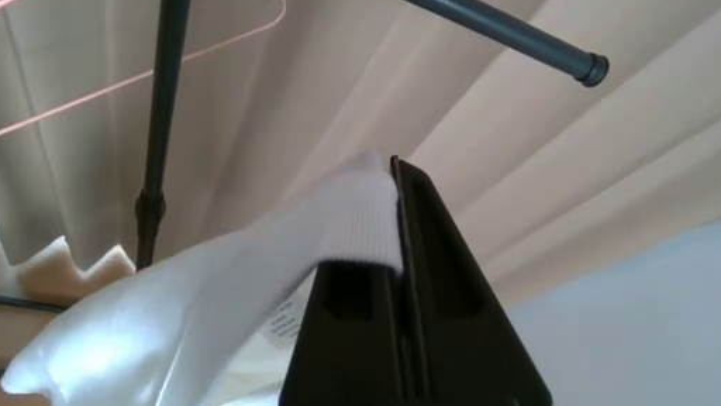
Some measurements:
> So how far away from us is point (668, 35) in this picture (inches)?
About 22.5 in from the camera.
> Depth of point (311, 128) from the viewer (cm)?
Looks like 74.6 cm.
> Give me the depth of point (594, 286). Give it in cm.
113.1 cm.
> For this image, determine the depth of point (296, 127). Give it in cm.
It's roughly 75.4 cm from the lens.
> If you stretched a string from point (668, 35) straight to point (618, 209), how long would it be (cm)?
About 44.7 cm, straight-line.
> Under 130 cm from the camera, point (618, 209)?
Yes.
